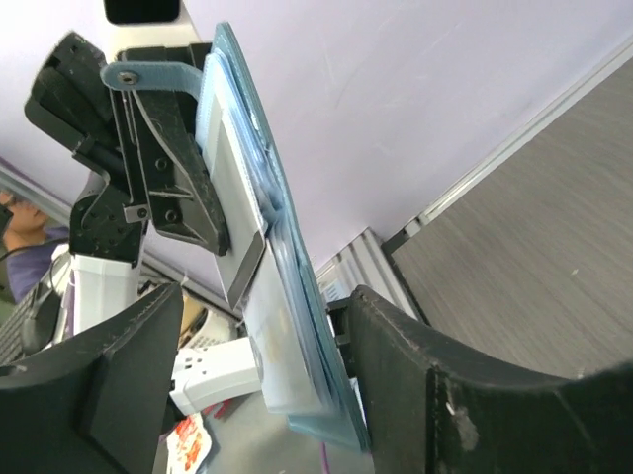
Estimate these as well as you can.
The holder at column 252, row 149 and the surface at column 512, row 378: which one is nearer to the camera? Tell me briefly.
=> The surface at column 512, row 378 is nearer the lens.
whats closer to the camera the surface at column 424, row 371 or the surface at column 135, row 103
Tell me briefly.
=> The surface at column 424, row 371 is the nearer one.
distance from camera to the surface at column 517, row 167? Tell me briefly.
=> I'd estimate 63.5 cm.
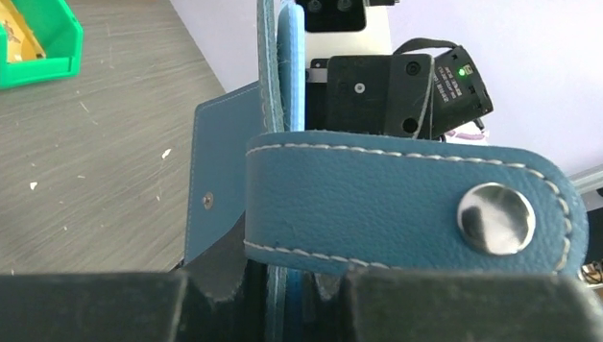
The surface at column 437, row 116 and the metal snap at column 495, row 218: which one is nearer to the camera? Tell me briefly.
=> The metal snap at column 495, row 218 is nearer the lens.
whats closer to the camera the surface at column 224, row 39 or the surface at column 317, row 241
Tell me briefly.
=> The surface at column 317, row 241 is the nearer one.
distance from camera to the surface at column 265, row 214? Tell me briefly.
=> I'd estimate 7.4 cm.
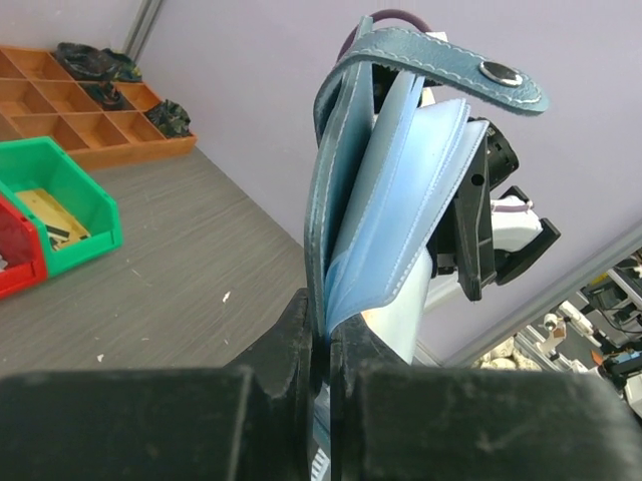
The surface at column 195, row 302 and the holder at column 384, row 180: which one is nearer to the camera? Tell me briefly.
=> The holder at column 384, row 180 is nearer the lens.
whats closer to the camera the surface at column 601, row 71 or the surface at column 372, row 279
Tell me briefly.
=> The surface at column 372, row 279 is the nearer one.
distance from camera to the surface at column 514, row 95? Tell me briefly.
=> I'd estimate 9.5 cm.
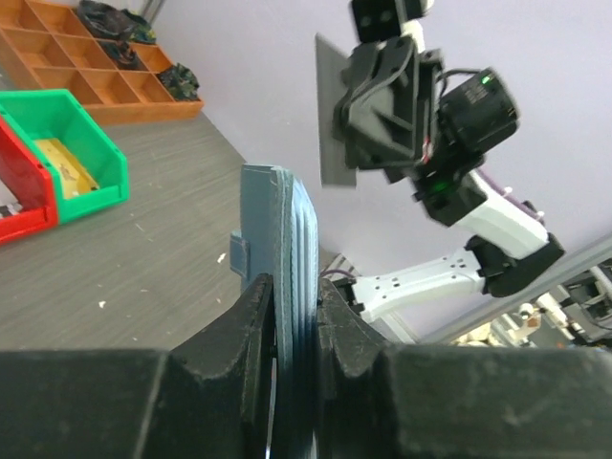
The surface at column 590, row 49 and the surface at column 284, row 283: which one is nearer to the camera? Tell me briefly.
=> The surface at column 284, row 283 is nearer the lens.
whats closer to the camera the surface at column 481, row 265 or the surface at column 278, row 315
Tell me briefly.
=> The surface at column 278, row 315 is the nearer one.
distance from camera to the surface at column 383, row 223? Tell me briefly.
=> I'd estimate 91.7 cm.
